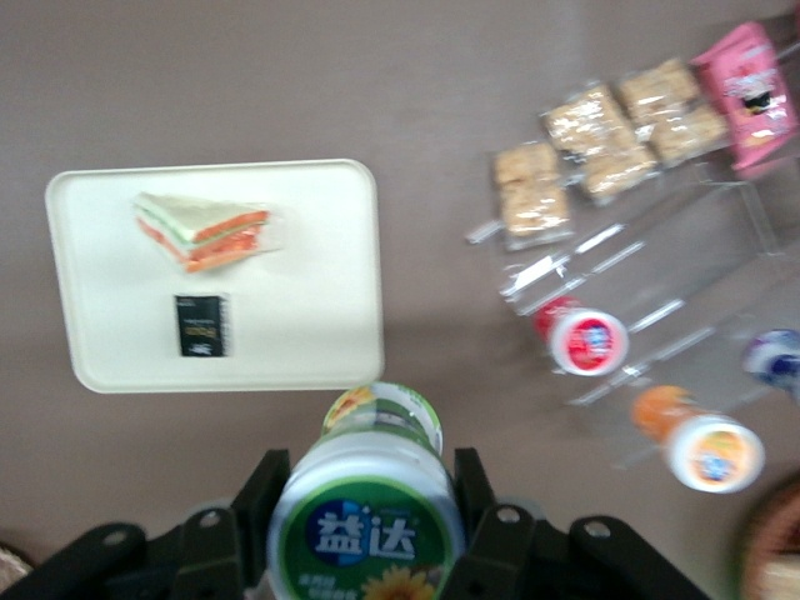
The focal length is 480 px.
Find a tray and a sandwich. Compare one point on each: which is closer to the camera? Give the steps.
Tray: pixel (304, 321), depth ≈ 57.4 cm
Sandwich: pixel (206, 234), depth ≈ 47.3 cm
Comparison: 47.3 < 57.4
Answer: sandwich
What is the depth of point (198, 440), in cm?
61.0
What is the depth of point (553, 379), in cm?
57.6
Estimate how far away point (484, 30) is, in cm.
51.2
